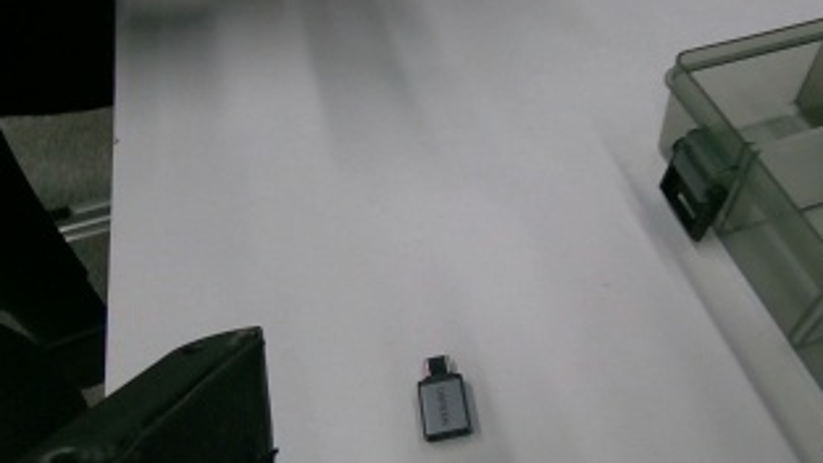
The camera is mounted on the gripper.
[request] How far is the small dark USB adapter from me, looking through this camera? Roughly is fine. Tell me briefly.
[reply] Close to 17 centimetres.
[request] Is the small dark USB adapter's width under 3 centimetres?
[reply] yes
